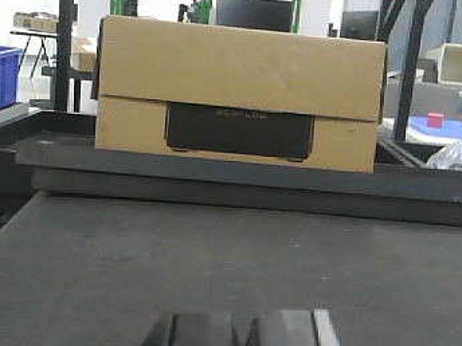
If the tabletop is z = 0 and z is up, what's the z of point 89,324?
It's 0.000 metres up.
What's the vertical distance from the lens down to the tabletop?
The camera is at 0.304 metres.
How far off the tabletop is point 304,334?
Its height is 0.257 metres.
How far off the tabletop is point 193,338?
It's 0.256 metres up.
